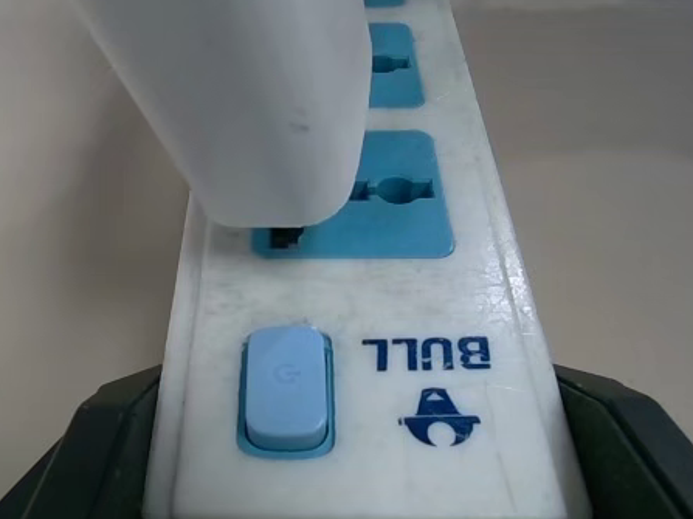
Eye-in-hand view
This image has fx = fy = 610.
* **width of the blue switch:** 1.3 cm
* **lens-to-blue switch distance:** 8.2 cm
